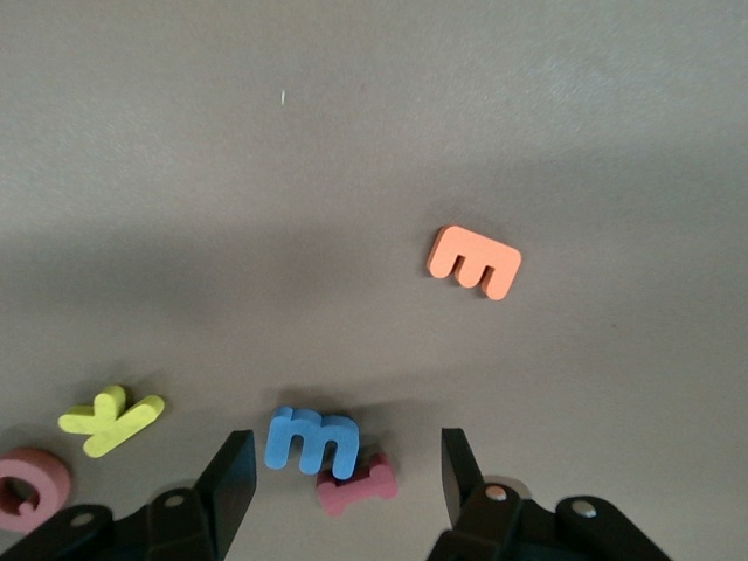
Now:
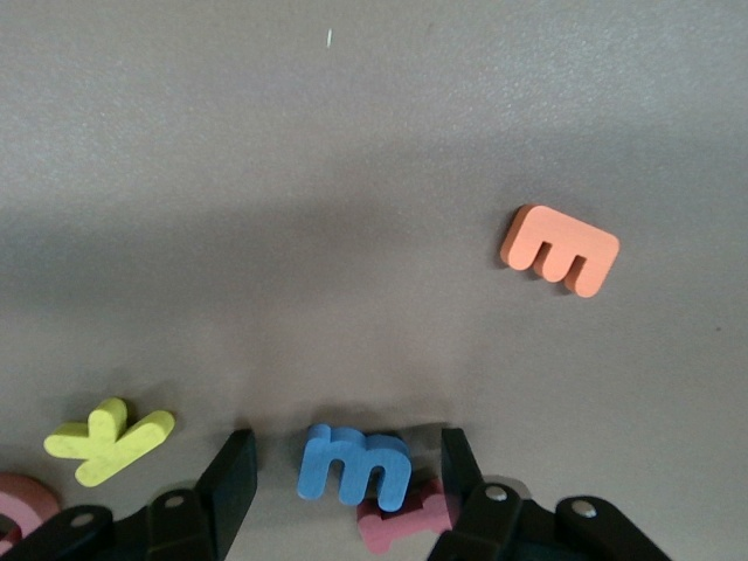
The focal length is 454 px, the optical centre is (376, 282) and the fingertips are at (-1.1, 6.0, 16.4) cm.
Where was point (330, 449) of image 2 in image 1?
[291, 426]
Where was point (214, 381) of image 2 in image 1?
[196, 370]
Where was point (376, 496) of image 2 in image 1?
[331, 466]
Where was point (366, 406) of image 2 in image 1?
[320, 390]
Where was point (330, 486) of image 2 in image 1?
[292, 458]
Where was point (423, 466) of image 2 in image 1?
[372, 443]
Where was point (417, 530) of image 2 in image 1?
[367, 495]
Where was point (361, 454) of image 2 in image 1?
[317, 430]
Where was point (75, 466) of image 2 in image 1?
[83, 440]
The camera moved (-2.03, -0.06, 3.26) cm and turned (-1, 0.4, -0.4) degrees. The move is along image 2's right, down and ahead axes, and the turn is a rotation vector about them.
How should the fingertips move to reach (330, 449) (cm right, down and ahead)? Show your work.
Same point in image 1: (291, 426)
Lens distortion: small
Without the rotation = (291, 426) rotated by (1, -0.4, 0.4) degrees = (287, 417)
Disparity in x = 287 - 330 = -43 px
Pixels from centre = 287 - 376 = -89 px
Depth = (focal length · move right - pixels from centre · move ahead) / disparity = (454 · (-2.03) - (-89) · 3.26) / (-43) = (-921.62 - (-290.14)) / (-43) = -631.48 / (-43) = 14.7 cm
Right of the camera = (x - centre x) · depth / focal length = (330 - 376) · 14.7 / 454 = -1.5 cm
Down from the camera = (y - centre y) · depth / focal length = (449 - 282) · 14.7 / 454 = 5.4 cm
Offset = (right, down, depth) - fingertips = (-1.5, 5.4, 14.7) - (-1.1, 6.0, 16.4) = (-0.4, -0.6, -1.7) cm
Between the fingers? yes
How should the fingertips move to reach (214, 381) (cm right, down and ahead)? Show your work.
Same point in image 1: (196, 370)
Lens distortion: small
Without the rotation = (196, 370) rotated by (1, -0.4, 0.4) degrees = (192, 361)
Disparity in x = 192 - 214 = -22 px
Pixels from centre = 192 - 376 = -184 px
Depth = (focal length · move right - pixels from centre · move ahead) / disparity = (454 · (-2.03) - (-184) · 3.26) / (-22) = (-921.62 - (-599.84)) / (-22) = -321.78 / (-22) = 14.6 cm
Right of the camera = (x - centre x) · depth / focal length = (214 - 376) · 14.6 / 454 = -5.2 cm
Down from the camera = (y - centre y) · depth / focal length = (381 - 282) · 14.6 / 454 = 3.2 cm
Offset = (right, down, depth) - fingertips = (-5.2, 3.2, 14.6) - (-1.1, 6.0, 16.4) = (-4.1, -2.8, -1.8) cm
Between the fingers? no
